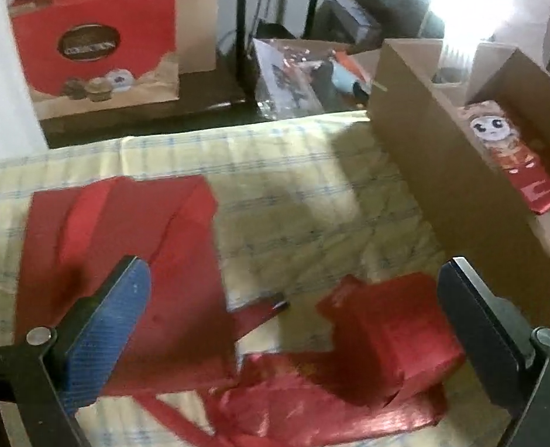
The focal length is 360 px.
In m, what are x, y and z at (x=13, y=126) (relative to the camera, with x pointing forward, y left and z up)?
(0.429, 0.399, 0.125)

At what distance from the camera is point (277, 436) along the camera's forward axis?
0.22 meters

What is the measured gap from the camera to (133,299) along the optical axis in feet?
0.33

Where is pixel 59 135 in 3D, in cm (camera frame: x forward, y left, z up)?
(60.5, 42.6, 15.4)

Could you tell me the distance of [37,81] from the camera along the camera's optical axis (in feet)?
1.73

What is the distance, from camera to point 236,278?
298 mm

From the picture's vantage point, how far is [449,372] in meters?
0.23

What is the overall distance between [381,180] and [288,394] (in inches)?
9.59

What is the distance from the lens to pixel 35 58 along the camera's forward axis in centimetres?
48.9

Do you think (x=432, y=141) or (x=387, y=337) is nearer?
(x=387, y=337)

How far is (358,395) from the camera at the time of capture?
24.1 cm

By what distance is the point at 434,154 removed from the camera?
0.32 m

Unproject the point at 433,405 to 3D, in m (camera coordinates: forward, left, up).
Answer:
(0.239, -0.119, -0.148)

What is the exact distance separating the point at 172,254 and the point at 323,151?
248 mm

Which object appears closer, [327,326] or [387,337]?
[387,337]

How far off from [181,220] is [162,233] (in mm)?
14

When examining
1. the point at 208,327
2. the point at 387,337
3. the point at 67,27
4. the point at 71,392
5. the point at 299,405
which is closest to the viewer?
the point at 71,392

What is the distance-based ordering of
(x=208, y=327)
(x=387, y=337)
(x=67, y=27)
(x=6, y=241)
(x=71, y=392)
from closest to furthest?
(x=71, y=392) < (x=208, y=327) < (x=387, y=337) < (x=6, y=241) < (x=67, y=27)

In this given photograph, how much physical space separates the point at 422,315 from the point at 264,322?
0.12 metres

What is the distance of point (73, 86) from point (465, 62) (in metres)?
0.66

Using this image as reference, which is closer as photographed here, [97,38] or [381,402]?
[381,402]

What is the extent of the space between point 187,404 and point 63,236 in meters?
0.14

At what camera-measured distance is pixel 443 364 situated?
0.20 meters
